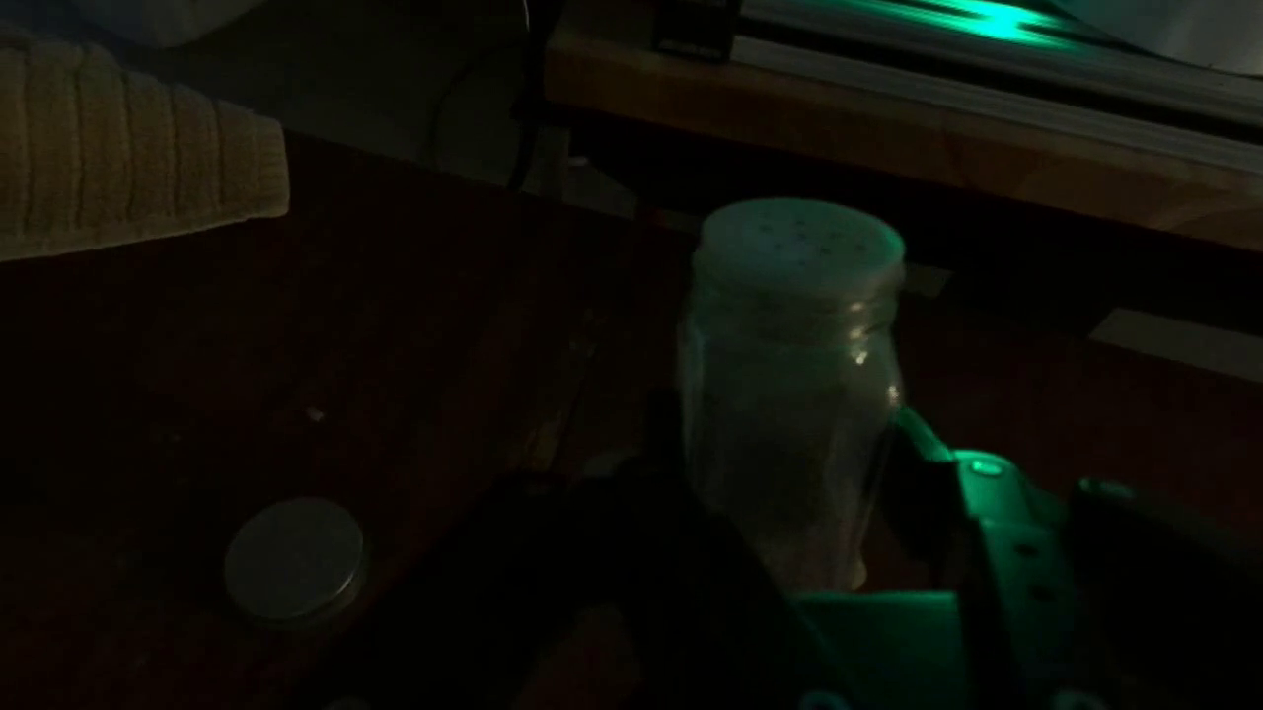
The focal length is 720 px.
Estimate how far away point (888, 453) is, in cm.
14.4
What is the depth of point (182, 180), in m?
0.353
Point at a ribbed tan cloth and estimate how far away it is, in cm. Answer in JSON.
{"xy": [129, 159], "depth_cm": 35.2}
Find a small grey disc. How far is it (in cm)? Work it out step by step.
Pixel: (294, 562)
Opposite edges: (264, 508), (327, 620)
Span in pixels = √((327 - 264)² + (620 - 508)²) = 129 px
Actual span ≈ 4.5 cm
Distance = focal length · actual span / span in pixels = 720 · 4.5 / 129 = 25.1 cm
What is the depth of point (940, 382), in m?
0.338
